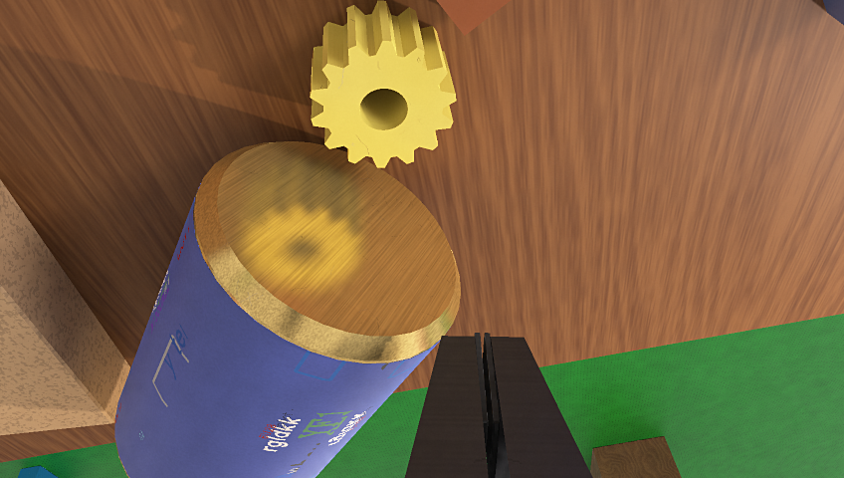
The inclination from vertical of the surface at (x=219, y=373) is 54 deg.
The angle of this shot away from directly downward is 45 deg.
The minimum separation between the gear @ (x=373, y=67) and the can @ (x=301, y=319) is 9 millimetres.
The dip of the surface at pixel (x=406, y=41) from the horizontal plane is 90 deg.
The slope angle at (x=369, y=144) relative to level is 0 deg.
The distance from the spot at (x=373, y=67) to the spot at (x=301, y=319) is 60 millimetres.
